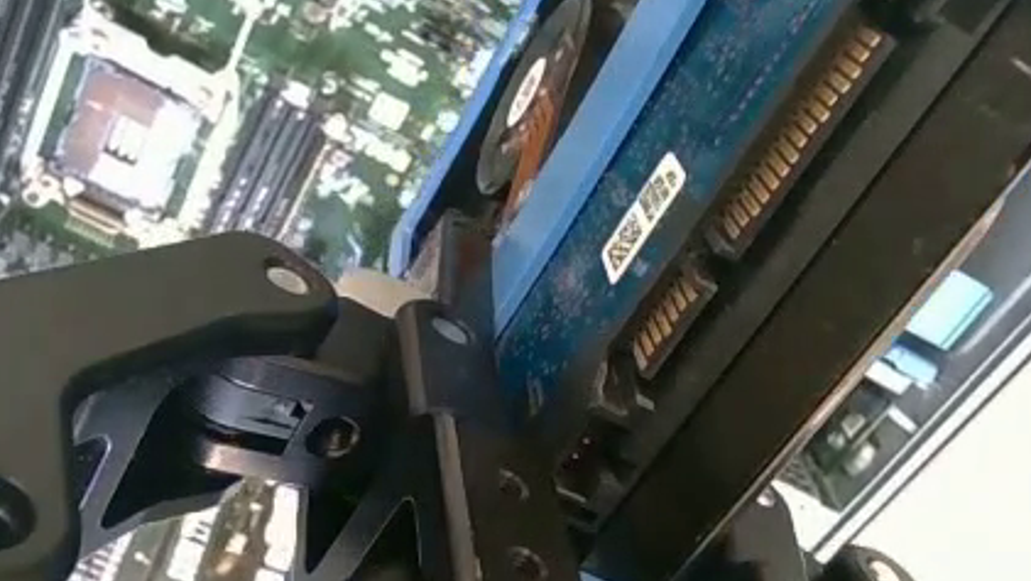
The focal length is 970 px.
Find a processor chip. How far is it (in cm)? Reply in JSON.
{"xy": [131, 133], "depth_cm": 43.2}
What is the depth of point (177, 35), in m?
0.41
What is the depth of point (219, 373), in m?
0.10
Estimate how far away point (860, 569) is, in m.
0.12
